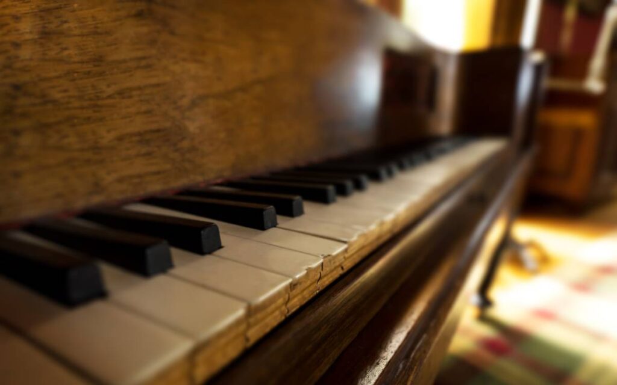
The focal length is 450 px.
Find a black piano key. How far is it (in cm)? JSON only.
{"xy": [108, 245], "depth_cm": 23.1}
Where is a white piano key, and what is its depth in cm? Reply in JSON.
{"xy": [271, 236], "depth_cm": 28.1}
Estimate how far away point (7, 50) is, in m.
0.281
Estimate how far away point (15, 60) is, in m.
0.284
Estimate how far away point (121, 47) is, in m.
0.341
